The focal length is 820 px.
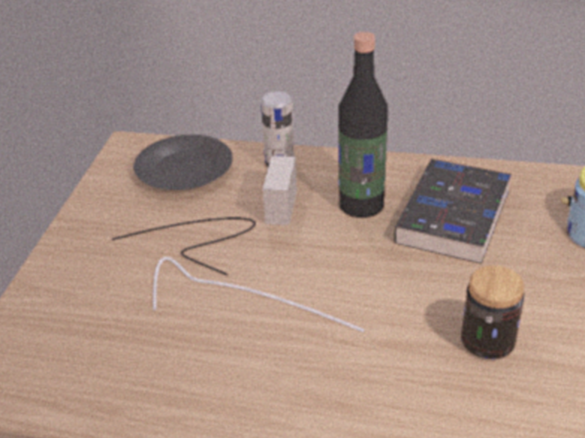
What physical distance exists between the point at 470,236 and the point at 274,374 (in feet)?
1.224

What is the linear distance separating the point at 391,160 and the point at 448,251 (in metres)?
0.268

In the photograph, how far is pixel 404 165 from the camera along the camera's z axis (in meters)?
1.446

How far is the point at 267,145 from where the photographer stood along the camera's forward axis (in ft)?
4.657

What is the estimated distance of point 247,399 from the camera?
3.430 ft

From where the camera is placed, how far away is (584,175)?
1.214 meters

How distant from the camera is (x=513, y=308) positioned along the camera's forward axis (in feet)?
3.374

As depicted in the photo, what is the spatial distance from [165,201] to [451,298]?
0.511 meters

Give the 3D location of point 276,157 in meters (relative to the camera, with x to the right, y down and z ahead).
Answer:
(-0.027, -0.101, 1.352)

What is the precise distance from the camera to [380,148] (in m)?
1.261

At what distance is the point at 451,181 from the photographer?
1.344 meters

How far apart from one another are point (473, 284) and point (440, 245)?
212 mm

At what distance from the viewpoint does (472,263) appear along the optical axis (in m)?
1.234

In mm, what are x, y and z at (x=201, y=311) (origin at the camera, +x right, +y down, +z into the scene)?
(-131, 133, 1175)

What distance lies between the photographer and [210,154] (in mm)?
1485

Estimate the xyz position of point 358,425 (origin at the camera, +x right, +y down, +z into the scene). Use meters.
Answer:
(0.081, 0.253, 1.008)
